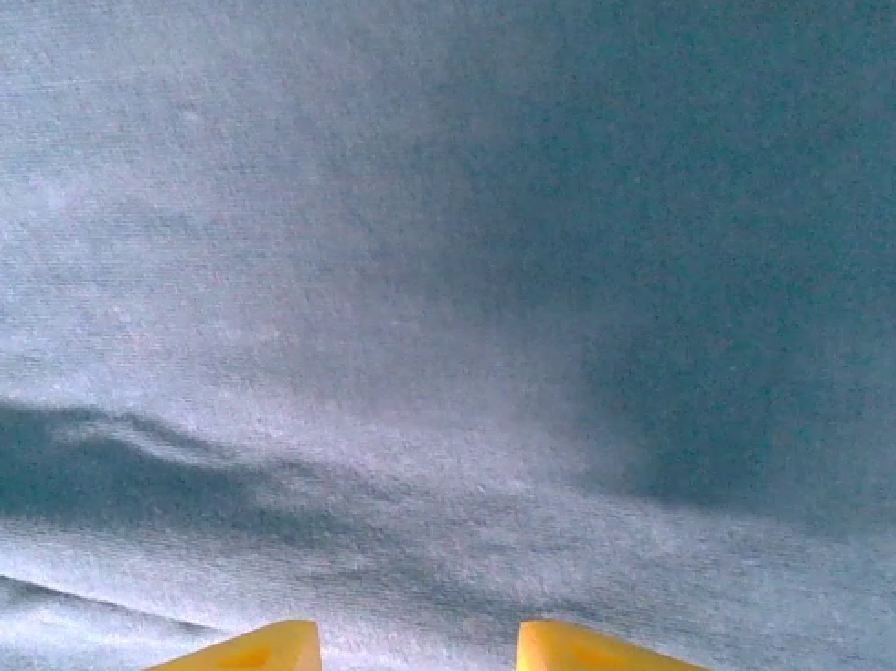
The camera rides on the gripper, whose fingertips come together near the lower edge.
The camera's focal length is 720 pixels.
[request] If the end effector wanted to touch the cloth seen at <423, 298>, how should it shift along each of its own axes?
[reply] Right: 0.1 centimetres, up: 3.7 centimetres and forward: 3.3 centimetres
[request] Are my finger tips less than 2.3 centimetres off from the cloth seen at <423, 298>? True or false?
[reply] False
